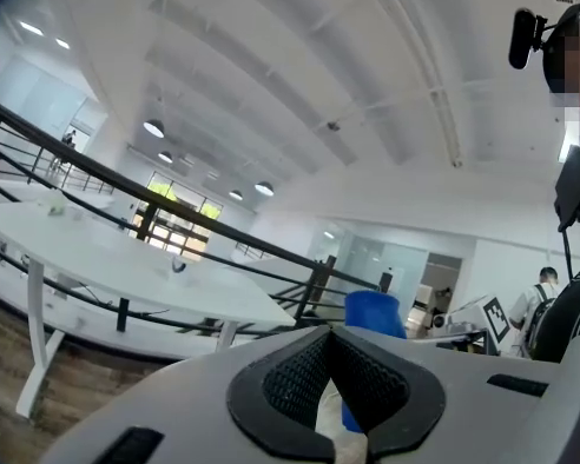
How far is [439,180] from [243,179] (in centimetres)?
675.2

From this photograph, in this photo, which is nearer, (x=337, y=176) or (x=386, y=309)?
(x=386, y=309)

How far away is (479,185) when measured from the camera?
6.072 ft

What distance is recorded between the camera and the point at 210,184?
22.725ft

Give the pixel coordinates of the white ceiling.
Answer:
(334, 59)

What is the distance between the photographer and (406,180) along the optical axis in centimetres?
302.4

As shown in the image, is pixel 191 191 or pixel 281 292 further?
pixel 191 191

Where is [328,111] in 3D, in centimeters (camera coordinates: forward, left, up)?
(319.2, -68.4, 247.8)

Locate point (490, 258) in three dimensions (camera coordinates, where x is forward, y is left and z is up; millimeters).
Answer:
(1493, -2743, -352)

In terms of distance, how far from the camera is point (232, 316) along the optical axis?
613 millimetres

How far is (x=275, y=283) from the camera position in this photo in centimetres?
319.7

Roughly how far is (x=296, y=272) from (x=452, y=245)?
3.593 meters

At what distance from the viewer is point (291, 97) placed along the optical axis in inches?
127.74

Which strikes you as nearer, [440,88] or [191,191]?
[440,88]

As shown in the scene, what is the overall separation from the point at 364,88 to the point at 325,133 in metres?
1.551

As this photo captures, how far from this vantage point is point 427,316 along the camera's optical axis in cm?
386.9

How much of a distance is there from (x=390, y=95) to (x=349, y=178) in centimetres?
233.1

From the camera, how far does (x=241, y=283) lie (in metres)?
1.028
